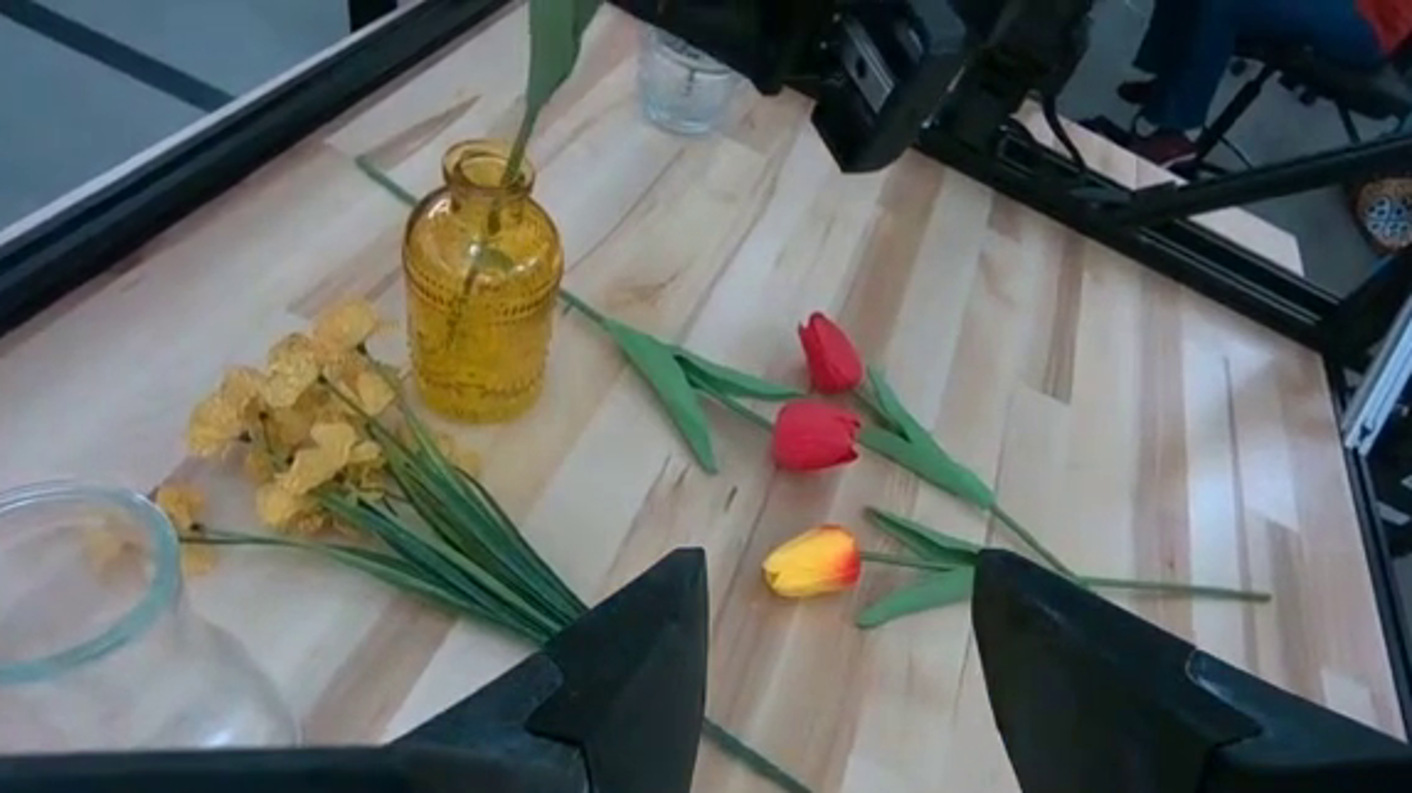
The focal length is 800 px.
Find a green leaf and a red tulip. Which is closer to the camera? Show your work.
Green leaf: pixel (940, 589), depth ≈ 40.8 cm
Red tulip: pixel (836, 365), depth ≈ 45.0 cm
Comparison: 40.8 < 45.0
Answer: green leaf
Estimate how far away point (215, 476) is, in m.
0.330
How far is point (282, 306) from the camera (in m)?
0.388
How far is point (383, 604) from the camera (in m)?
0.323
